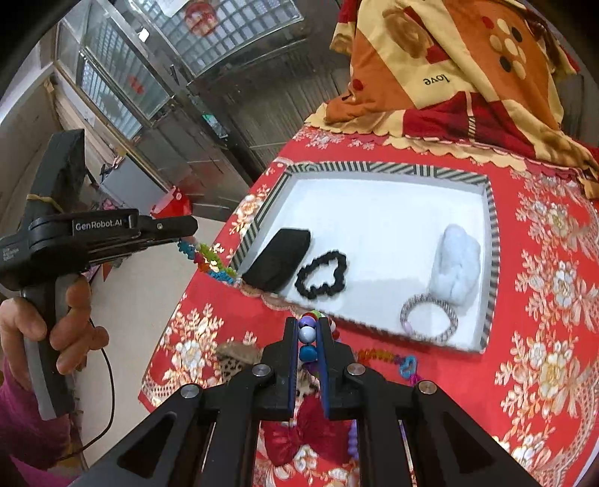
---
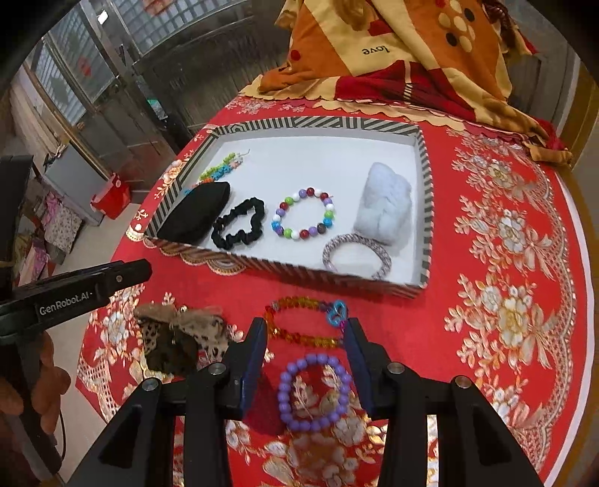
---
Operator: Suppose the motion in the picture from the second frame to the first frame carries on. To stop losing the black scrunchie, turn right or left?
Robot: right
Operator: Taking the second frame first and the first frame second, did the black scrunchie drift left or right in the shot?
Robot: right
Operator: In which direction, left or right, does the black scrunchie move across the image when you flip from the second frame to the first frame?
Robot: right
